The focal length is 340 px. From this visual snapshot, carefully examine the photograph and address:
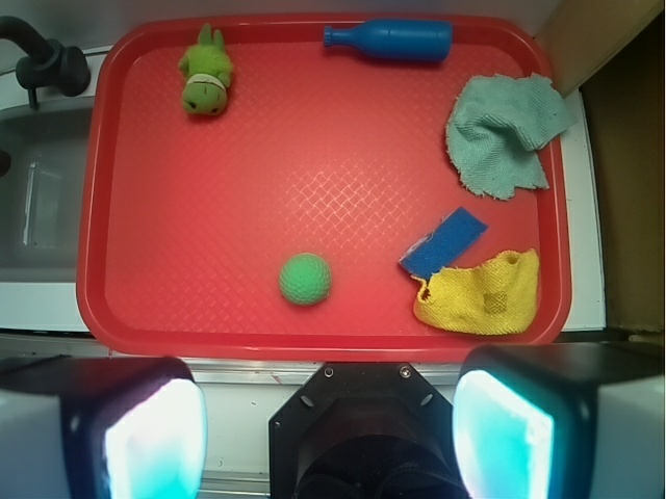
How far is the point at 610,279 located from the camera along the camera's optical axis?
0.914ft

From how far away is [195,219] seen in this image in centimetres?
30.2

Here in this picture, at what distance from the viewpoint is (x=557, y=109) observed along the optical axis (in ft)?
0.899

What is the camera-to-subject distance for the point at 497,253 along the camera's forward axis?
0.931 ft

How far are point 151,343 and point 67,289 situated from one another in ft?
0.336

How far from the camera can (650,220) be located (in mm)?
237

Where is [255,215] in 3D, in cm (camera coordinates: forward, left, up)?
(30.0, 5.3, 3.4)

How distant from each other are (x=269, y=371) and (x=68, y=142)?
0.291 m

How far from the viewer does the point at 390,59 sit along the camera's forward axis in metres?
0.306

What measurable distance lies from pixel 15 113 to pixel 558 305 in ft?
1.788

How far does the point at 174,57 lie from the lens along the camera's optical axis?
12.53 inches

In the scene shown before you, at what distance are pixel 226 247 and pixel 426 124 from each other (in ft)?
0.679

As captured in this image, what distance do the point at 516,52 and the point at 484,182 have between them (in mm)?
130

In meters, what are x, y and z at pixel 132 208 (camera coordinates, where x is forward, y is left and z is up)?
(0.306, 0.167, 0.042)

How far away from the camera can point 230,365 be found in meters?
0.288

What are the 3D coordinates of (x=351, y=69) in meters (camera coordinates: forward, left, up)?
(0.309, -0.032, 0.170)

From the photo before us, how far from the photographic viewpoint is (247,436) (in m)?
0.281

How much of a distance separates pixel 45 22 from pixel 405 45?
1.143 feet
